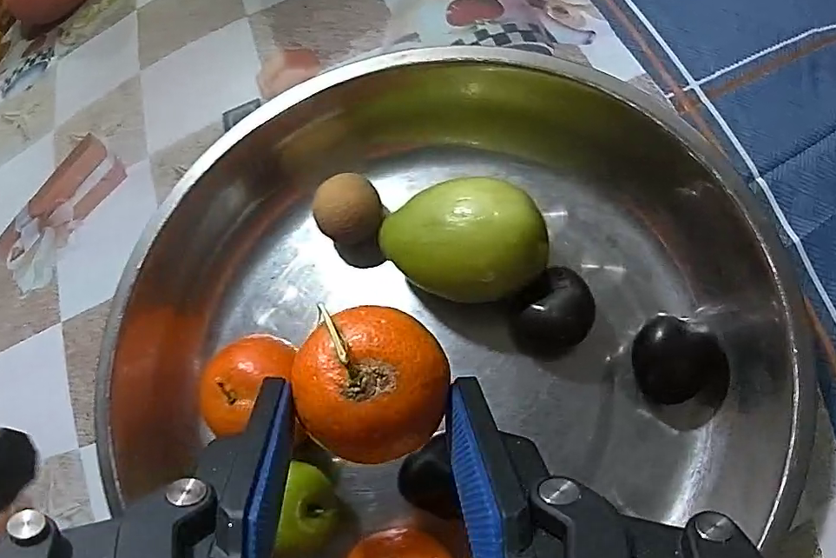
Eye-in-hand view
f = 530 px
Based on real dimensions, which is larger, the green fruit located at (x=470, y=241) or the small brown fruit located at (x=345, y=202)? Return JSON.
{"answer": "green fruit"}
Tell me: right or left, which way does the steel bowl located at (x=644, y=205) have to move to be centred across the width of the photo? Return JSON.
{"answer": "left"}
For a robot that picked up the green fruit located at (x=470, y=241), which way would it carry it to reach the steel bowl located at (x=644, y=205), left or right in the frame? Return JSON.
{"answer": "right"}
Is the small brown fruit located at (x=345, y=202) to the left or right of the steel bowl located at (x=644, y=205) in the image? Return JSON.
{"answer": "left"}
